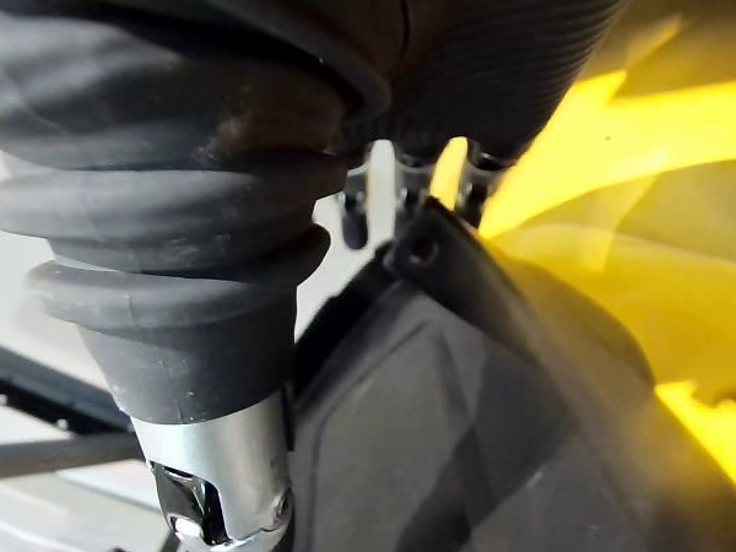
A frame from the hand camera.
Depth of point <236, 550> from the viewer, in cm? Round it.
8 centimetres.
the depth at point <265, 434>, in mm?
Maybe 76 millimetres.
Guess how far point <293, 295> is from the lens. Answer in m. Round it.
It's 0.07 metres away.
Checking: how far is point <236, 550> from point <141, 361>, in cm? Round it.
5 centimetres
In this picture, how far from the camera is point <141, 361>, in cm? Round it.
Estimated at 6 centimetres.
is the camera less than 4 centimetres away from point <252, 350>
No
